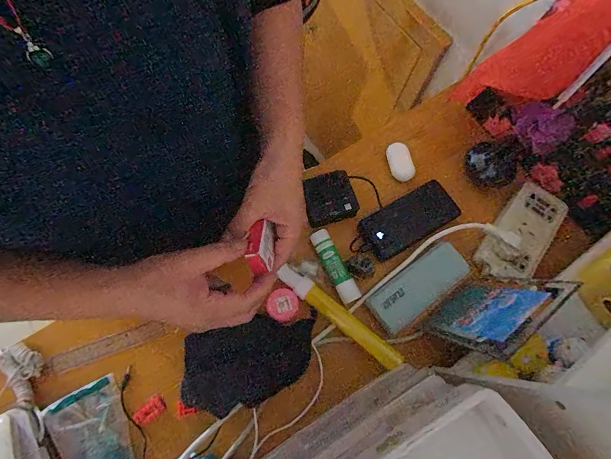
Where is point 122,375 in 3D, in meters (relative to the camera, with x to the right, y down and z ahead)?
(-0.249, 0.197, 0.451)

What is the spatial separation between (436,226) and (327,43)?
63.4 centimetres

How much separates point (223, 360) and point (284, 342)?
84 mm

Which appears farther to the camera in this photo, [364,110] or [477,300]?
[364,110]

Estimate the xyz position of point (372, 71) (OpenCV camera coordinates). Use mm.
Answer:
(170, -401, 851)

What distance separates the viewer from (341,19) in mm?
845

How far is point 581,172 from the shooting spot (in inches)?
20.62

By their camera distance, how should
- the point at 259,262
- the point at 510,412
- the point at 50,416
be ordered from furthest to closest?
the point at 50,416, the point at 259,262, the point at 510,412

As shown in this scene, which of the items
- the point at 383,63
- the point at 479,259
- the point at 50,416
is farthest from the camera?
the point at 383,63

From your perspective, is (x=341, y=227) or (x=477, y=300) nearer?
(x=477, y=300)

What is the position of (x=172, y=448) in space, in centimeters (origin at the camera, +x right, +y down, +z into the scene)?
(-16.9, 27.8, 42.8)

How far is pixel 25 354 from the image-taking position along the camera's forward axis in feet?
1.422

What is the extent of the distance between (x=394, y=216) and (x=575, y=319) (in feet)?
0.902

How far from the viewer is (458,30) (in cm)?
63.0

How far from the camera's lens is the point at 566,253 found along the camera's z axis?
0.563 m

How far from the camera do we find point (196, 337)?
1.463 ft

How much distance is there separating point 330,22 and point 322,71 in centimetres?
12.1

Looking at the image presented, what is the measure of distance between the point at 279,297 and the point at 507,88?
51.2 centimetres

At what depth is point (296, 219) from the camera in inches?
13.47

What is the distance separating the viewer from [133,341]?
18.52 inches

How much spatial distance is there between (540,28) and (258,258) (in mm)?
528

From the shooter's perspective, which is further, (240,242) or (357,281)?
(357,281)

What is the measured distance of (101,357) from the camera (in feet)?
1.502
